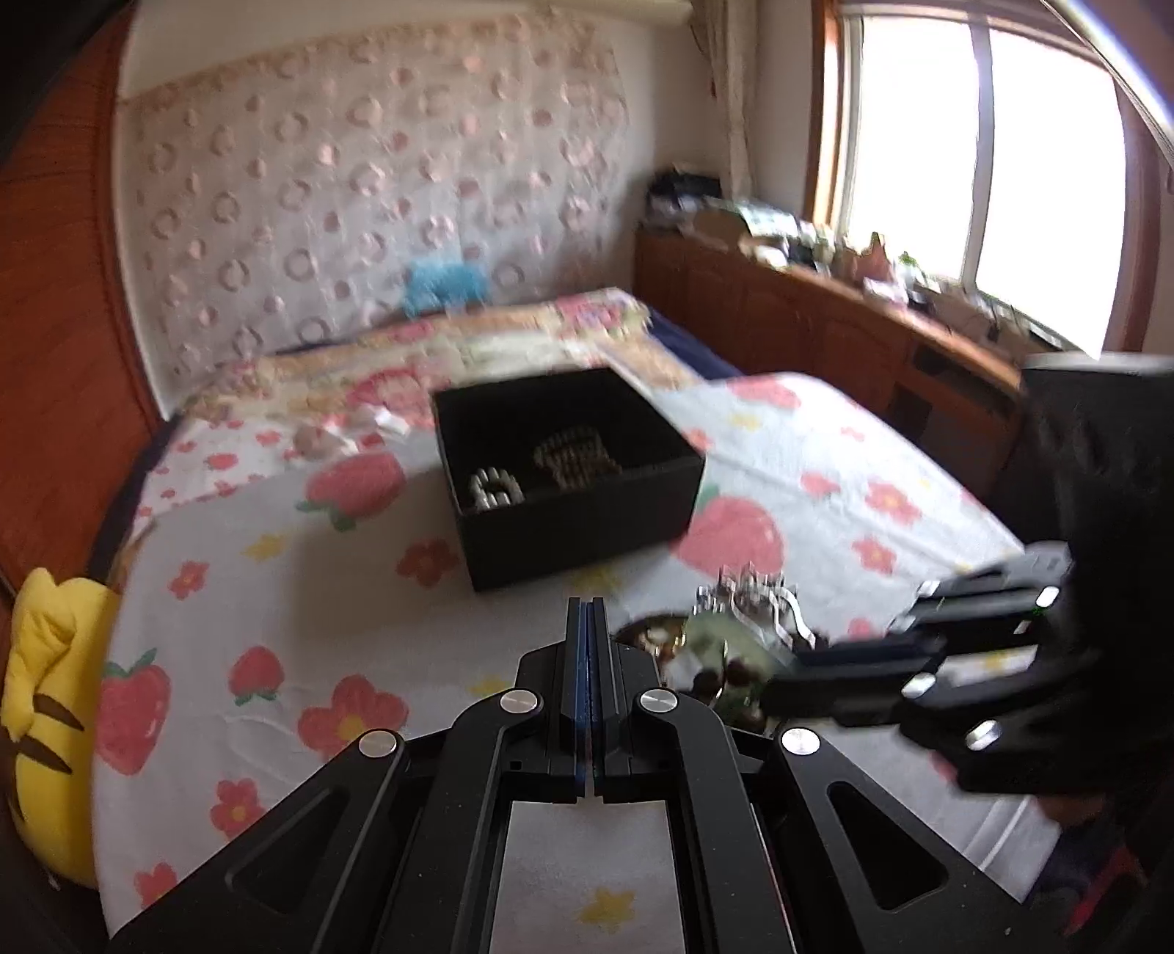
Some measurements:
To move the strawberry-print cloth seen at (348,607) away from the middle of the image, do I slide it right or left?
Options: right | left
left

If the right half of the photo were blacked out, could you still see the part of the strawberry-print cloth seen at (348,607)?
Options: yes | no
yes

